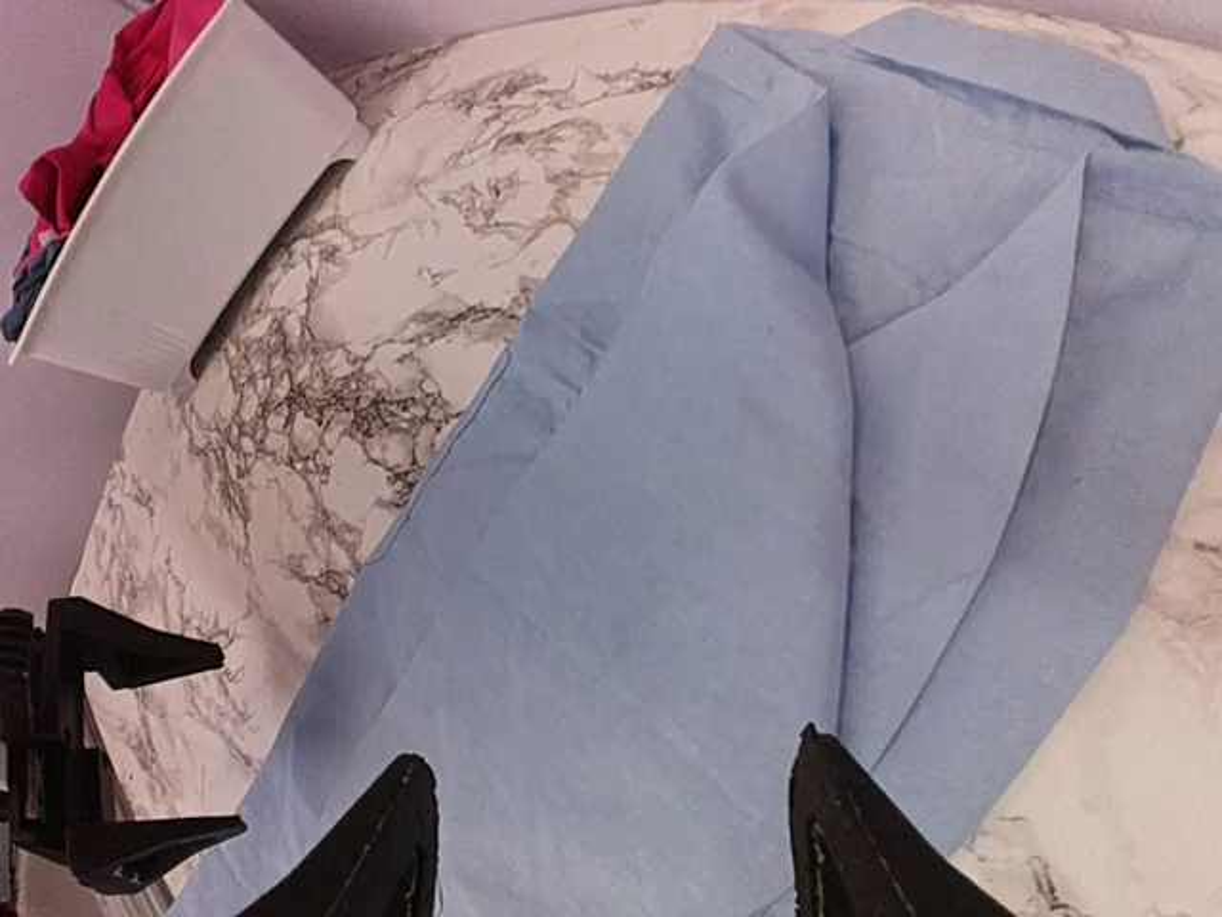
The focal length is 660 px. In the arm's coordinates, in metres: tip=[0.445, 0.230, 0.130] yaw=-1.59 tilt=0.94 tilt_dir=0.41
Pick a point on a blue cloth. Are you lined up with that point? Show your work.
Blue cloth: at (833, 438)
Spot straight below the gripper: (786, 735)
Offset right in the picture ≈ 0.025 m
Offset up in the picture ≈ 0.095 m
Picture right, in the arm's axes = (cos(yaw), sin(yaw)) = (cos(-1.59), sin(-1.59)) = (-0.019, -1.000)
Picture up, in the arm's axes = (-sin(yaw), cos(yaw)) = (1.000, -0.019)
Move = offset right × picture right + offset up × picture up = 0.025 × (-0.019, -1.000) + 0.095 × (1.000, -0.019) = (0.095, -0.027) m
Target = tip + move = (0.445, 0.230) + (0.095, -0.027) = (0.540, 0.203) m
Distance to move = √(0.095² + (-0.027)²) = 0.099 m
Lined up (within 0.02 m)? 0.099 ≥ 0.02, so no
